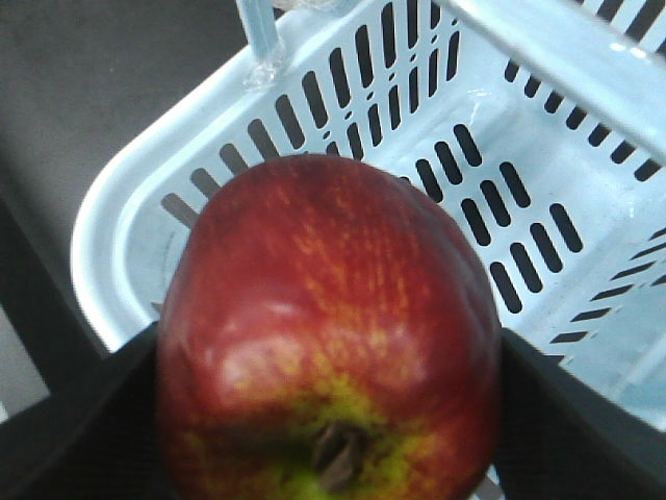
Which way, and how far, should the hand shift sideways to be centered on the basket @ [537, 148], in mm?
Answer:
It comes to 134 millimeters to the right.
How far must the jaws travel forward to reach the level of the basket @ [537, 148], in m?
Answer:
0.231 meters or so.
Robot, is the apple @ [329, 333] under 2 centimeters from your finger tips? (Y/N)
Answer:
N.
